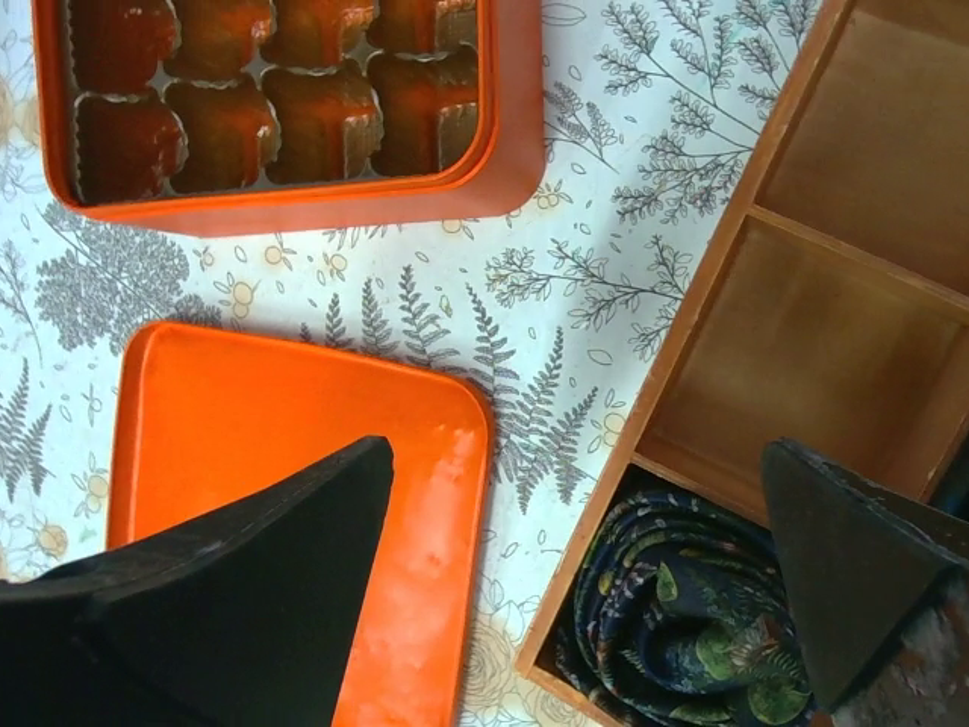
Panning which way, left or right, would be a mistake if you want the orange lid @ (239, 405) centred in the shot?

Right

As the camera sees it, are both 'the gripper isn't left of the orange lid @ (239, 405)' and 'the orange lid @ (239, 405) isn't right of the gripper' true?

Yes

